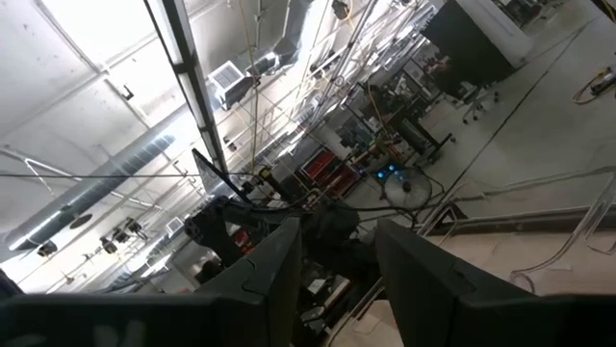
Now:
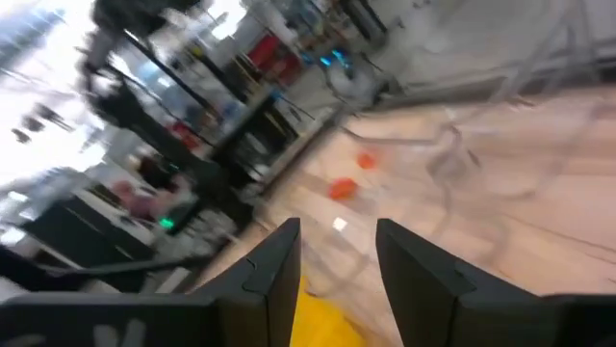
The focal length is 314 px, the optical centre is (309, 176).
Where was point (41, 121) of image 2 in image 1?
[127, 233]
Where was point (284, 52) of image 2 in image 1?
[339, 166]
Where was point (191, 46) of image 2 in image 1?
[260, 168]
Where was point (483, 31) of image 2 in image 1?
[540, 142]
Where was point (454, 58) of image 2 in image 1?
[513, 169]
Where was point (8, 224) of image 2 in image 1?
hidden
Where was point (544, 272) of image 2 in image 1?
out of view
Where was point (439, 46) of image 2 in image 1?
[494, 158]
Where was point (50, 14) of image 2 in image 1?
[152, 145]
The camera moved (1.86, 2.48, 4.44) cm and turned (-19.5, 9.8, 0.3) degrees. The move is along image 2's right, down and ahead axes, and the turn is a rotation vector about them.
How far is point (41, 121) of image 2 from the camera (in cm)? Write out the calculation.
Match in image 1: (127, 233)
Lens distortion: small
With the camera's turn undone = (127, 233) rotated by (19.5, -9.8, -0.3) degrees = (47, 126)
Shift in x = 47 - 41 = 6 px, too small to triangulate
Depth ≈ 324.1 cm
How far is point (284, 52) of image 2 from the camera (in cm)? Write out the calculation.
Match in image 1: (339, 166)
Lens distortion: small
With the camera's turn undone = (339, 166) rotated by (19.5, -9.8, -0.3) degrees = (284, 53)
Shift in y = 53 - 52 = 1 px, too small to triangulate
Depth ≈ 426.8 cm
